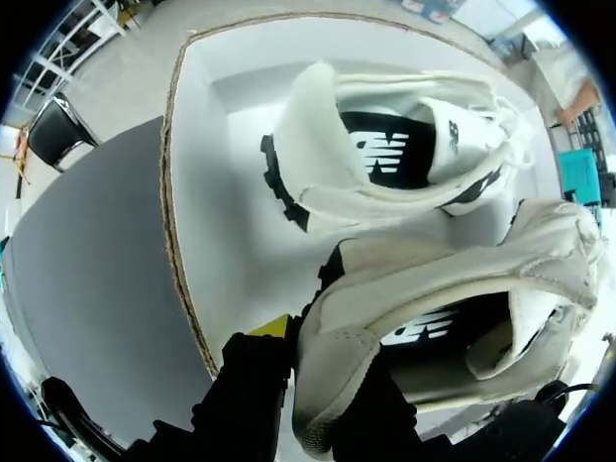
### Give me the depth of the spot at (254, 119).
161 mm

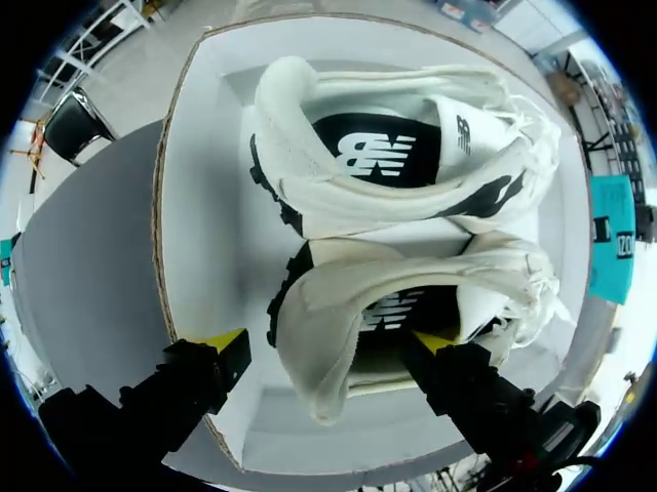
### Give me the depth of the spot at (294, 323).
102 mm

